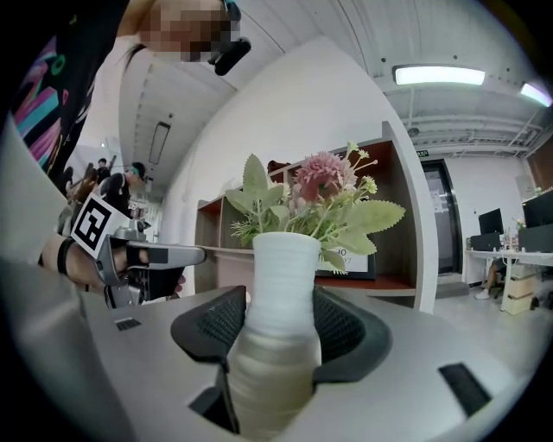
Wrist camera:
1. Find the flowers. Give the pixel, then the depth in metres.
(315, 198), 0.114 meters
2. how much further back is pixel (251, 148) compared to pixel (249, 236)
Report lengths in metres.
0.536
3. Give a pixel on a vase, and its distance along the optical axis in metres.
(281, 285), 0.090 meters
